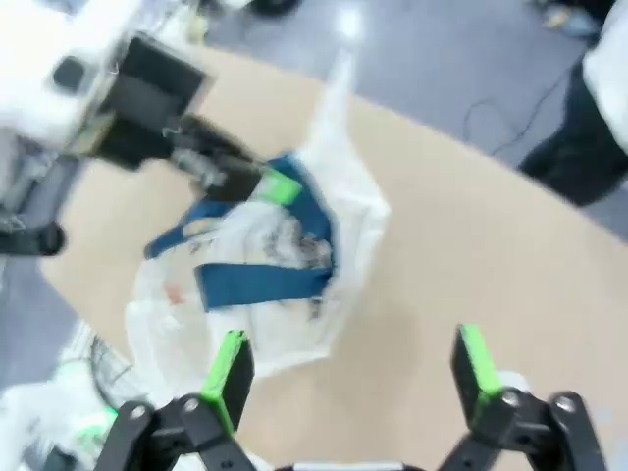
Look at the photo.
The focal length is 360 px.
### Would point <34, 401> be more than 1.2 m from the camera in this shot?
No.

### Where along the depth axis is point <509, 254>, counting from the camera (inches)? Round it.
20 in.

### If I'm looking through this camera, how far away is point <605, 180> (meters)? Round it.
0.65 m.

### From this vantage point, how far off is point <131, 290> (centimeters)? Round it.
57 cm.

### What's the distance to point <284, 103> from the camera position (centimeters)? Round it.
63 cm.

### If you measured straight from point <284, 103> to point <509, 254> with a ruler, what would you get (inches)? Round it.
19 in.

